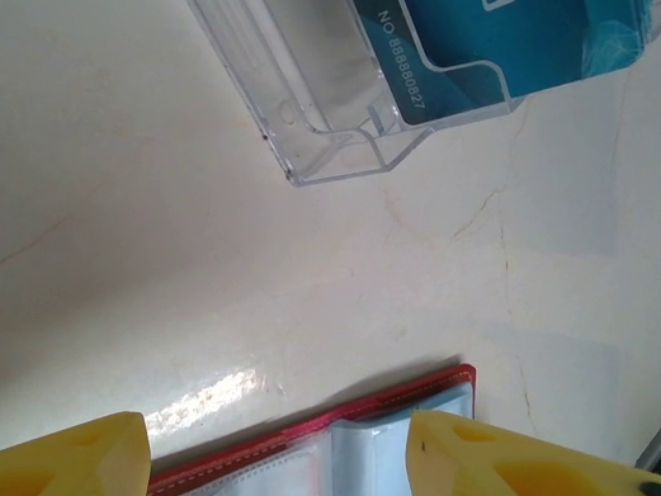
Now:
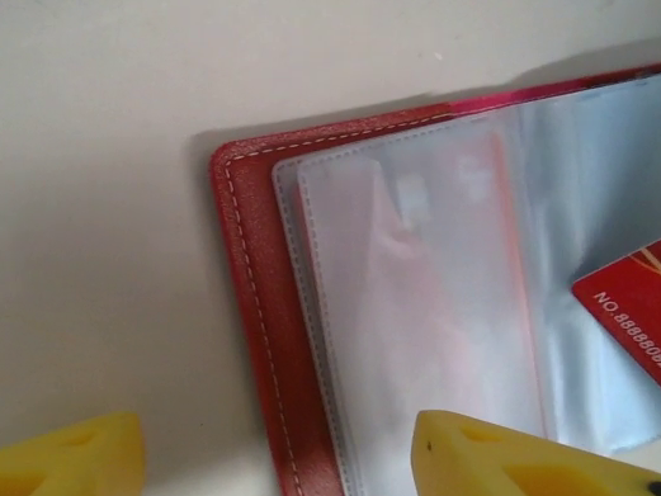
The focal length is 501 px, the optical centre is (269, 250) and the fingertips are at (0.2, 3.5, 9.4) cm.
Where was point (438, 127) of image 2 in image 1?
[273, 461]
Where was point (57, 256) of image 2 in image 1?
out of view
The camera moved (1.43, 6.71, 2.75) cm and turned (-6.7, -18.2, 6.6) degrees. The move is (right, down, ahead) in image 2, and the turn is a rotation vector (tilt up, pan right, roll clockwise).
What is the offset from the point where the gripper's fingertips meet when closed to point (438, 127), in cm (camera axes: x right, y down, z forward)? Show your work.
In image 1: (273, 461)
Lens distortion: small
Corrected for the turn = (273, 461) rotated by (6.7, 18.2, -6.6) degrees = (456, 394)
Parallax in y = 394 - 127 = 267 px
Pixels from centre = 394 - 250 = 144 px
Depth = (focal length * move down - pixels from centre * move ahead) / parallax = (501 * 6.71 - 144 * 2.75) / 267 = (3361.71 - 396) / 267 = 2965.71 / 267 = 11.1 cm
Right of the camera = (x - centre x) * depth / focal length = (438 - 269) * 11.1 / 501 = 3.7 cm
Down from the camera = (y - centre y) * depth / focal length = (127 - 250) * 11.1 / 501 = -2.7 cm
Offset = (right, down, depth) - fingertips = (3.7, -2.7, 11.1) - (0.2, 3.5, 9.4) = (3.5, -6.2, 1.7) cm
Is that point where the fingertips would close? no
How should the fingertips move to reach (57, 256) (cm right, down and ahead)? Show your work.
In image 1: out of view, so can't triangulate
Depth by eye ~ 9.3 cm
Right of the camera = (x - centre x) * depth / focal length = (57 - 269) * 9.3 / 501 = -3.9 cm
Down from the camera = (y - centre y) * depth / focal length = (256 - 250) * 9.3 / 501 = 0.1 cm
Offset = (right, down, depth) - fingertips = (-3.9, 0.1, 9.3) - (0.2, 3.5, 9.4) = (-4.1, -3.4, -0.1) cm
Is that point where the fingertips would close? no
